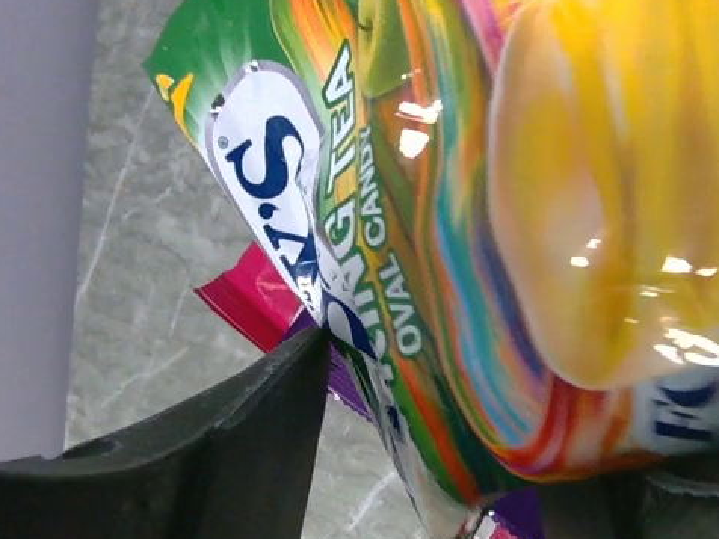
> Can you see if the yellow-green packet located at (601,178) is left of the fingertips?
Nope
